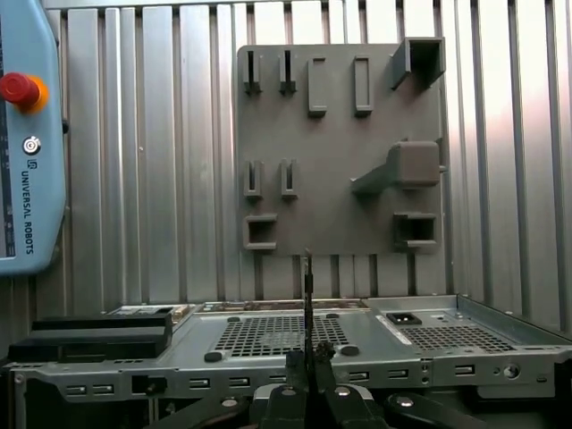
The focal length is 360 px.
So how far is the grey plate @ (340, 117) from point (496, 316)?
230 mm or so.

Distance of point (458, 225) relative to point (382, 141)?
Somewhere around 118 mm.

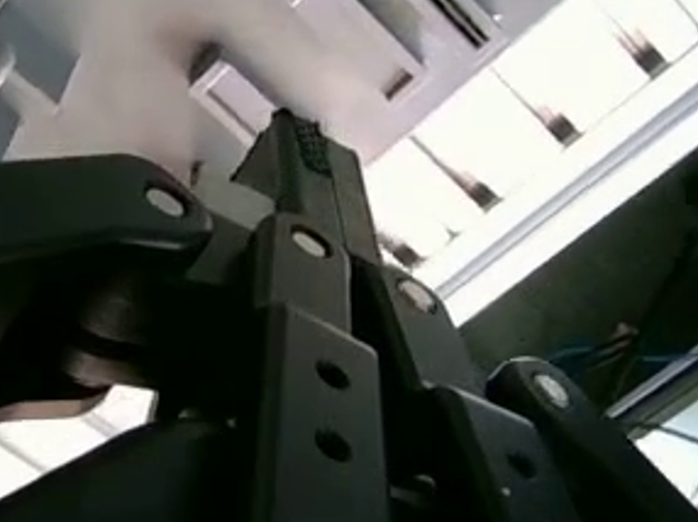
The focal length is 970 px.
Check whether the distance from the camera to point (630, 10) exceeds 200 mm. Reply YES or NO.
YES.

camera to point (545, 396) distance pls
About 122 mm from the camera.

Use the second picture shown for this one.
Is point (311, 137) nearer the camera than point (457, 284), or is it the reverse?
Point (311, 137) is nearer the lens.

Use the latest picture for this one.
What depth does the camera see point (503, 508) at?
It's about 90 mm away.

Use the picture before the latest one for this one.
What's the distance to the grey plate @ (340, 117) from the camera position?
361 mm.

